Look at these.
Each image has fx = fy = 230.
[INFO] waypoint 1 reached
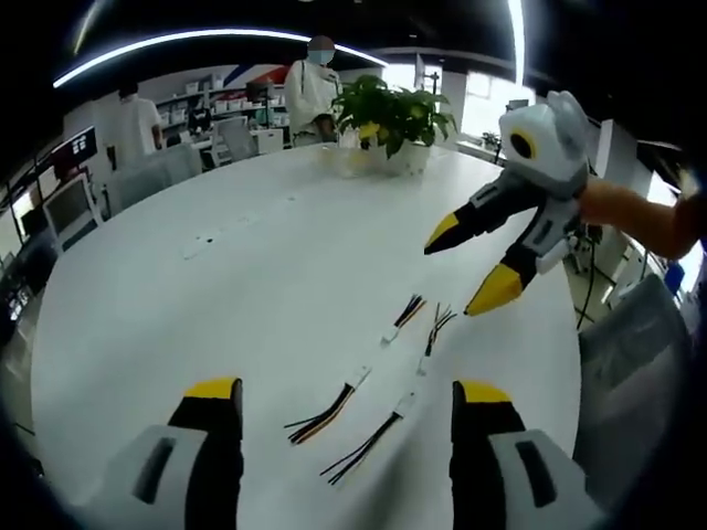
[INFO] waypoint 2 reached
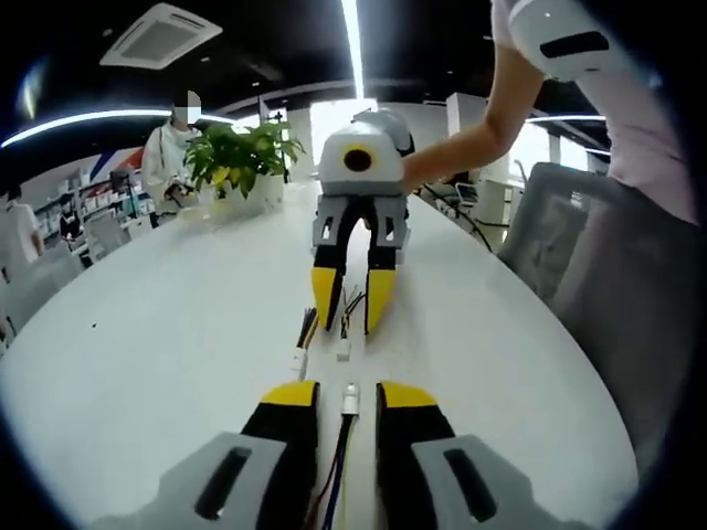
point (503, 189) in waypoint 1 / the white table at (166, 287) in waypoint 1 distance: 0.43 metres
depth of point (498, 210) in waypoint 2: 3.12 metres
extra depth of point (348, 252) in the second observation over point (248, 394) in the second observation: 0.21 metres
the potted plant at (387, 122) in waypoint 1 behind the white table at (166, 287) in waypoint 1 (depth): 0.28 metres
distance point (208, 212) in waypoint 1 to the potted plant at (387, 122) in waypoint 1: 0.51 metres
